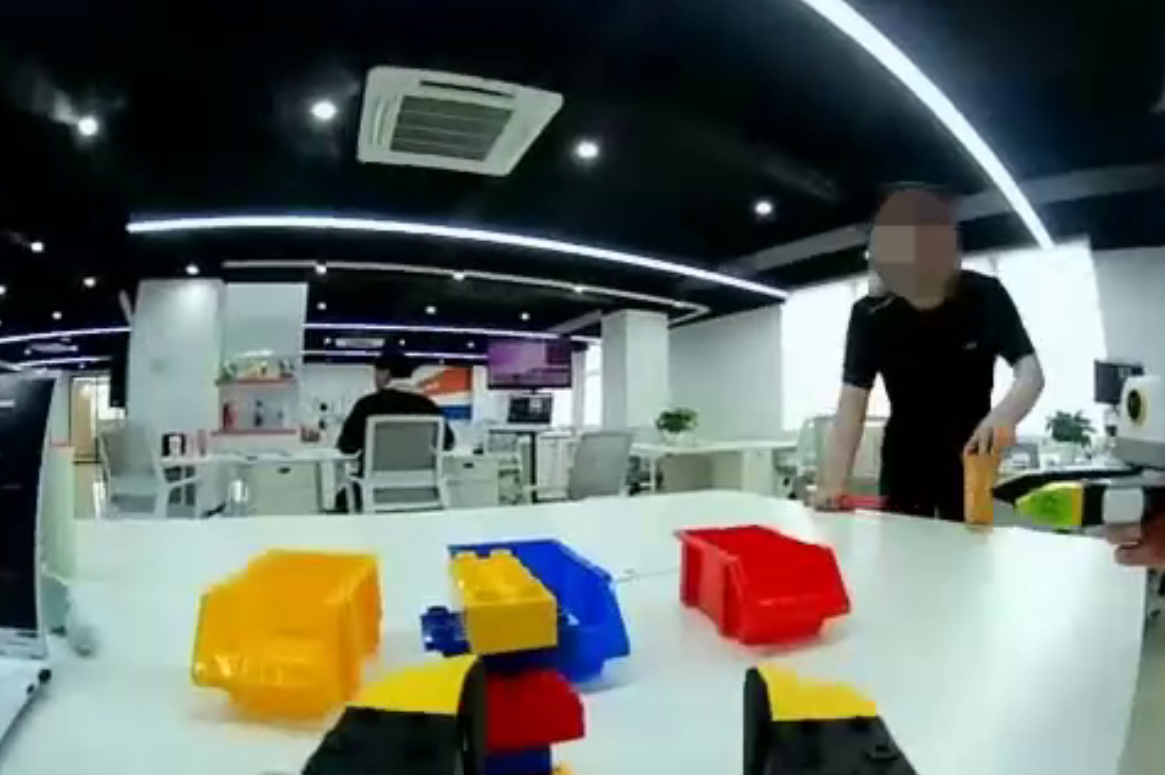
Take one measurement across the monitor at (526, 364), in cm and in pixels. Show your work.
True span ≈ 58.9 cm
Edges: (489, 364), (570, 364)
Apparent span = 570 − 489 = 81 px
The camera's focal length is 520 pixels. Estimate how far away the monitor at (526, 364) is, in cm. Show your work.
Depth = focal length × true span ÷ apparent span = 520 × 58.9 ÷ 81 = 378.1 cm
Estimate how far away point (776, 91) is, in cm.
236.5
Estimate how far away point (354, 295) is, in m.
4.811
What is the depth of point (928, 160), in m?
2.778
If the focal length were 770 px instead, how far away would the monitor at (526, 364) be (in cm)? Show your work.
Depth = focal length × true span ÷ apparent span = 770 × 58.9 ÷ 81 = 559.9 cm
